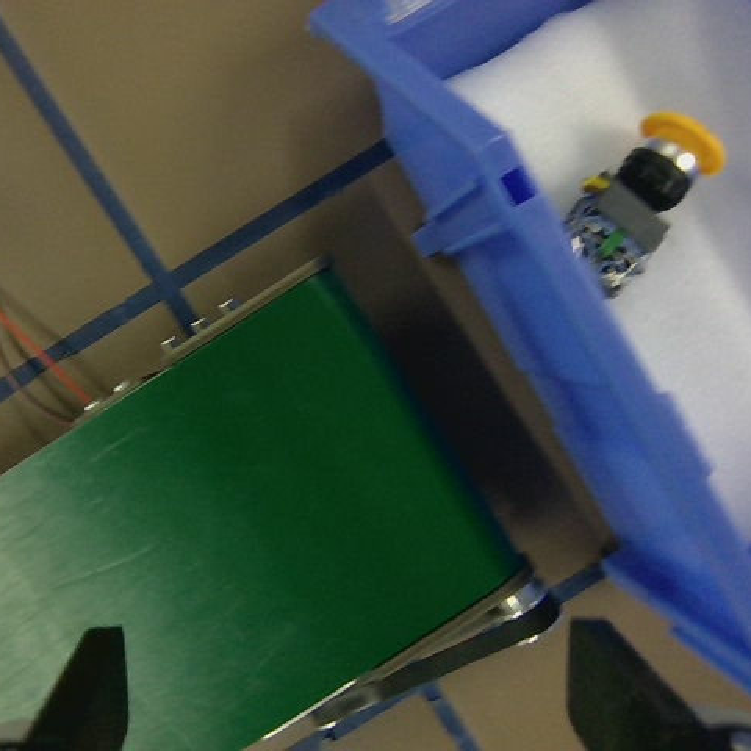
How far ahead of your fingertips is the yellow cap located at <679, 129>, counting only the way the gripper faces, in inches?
For the fingertips to be even with the yellow cap located at <679, 129>, the arm must advance 6.1 inches.
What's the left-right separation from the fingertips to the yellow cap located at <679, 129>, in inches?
The off-center distance of the yellow cap located at <679, 129> from the gripper centerline is 5.8 inches right.
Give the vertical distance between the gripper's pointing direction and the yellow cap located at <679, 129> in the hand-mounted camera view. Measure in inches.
The vertical component of the yellow cap located at <679, 129>'s offset from the gripper axis, in the wrist image, is 5.6 inches up.
